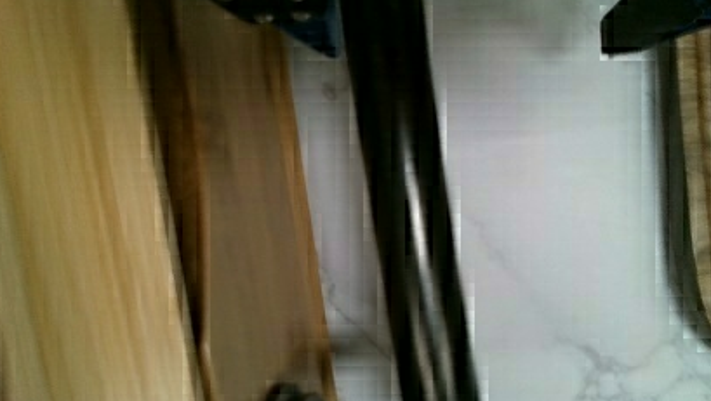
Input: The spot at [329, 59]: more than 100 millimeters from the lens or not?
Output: yes
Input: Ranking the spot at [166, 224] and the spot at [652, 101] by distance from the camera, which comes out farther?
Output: spot at [652, 101]
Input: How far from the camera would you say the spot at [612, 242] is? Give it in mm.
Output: 214
